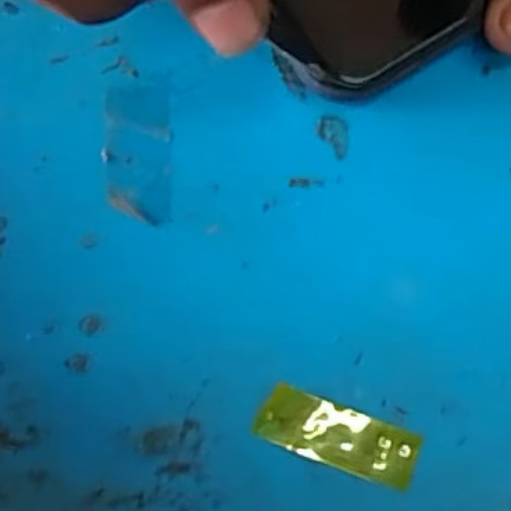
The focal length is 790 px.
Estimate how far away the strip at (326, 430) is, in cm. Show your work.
Opposite edges: (259, 409), (415, 466)
Actual size ≈ 2.8 cm
Size in pixels = √((415 − 259)² + (466 − 409)²) = 166 px
Distance from the camera = focal length × actual size ÷ size in pixels = 790 × 2.8 ÷ 166 = 13.3 cm
